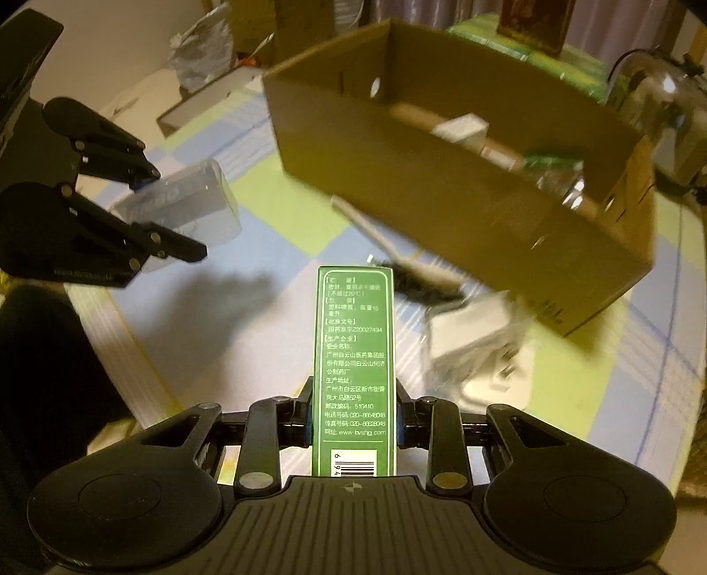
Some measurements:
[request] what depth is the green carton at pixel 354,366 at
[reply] 10.6 centimeters.
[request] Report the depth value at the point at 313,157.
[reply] 28.4 centimeters.
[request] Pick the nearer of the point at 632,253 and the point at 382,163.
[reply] The point at 632,253.
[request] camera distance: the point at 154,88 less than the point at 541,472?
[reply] No.
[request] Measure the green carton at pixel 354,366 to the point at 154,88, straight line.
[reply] 158.4 centimeters.
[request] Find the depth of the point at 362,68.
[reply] 32.0 centimeters.
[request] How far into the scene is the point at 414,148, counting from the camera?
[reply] 20.5 centimeters.
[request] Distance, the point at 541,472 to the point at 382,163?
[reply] 23.3 centimeters.
